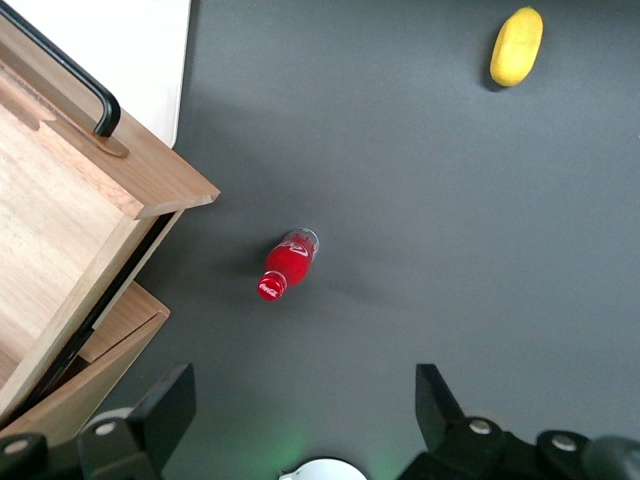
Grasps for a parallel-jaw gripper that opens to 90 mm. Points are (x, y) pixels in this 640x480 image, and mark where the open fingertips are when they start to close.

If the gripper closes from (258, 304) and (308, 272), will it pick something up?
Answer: Yes

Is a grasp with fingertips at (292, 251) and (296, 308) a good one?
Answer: No

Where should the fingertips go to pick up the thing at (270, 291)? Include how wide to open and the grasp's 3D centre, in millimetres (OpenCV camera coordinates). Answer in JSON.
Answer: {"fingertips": [[246, 280], [305, 289]], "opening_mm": 68, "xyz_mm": [-55, 50, 436]}

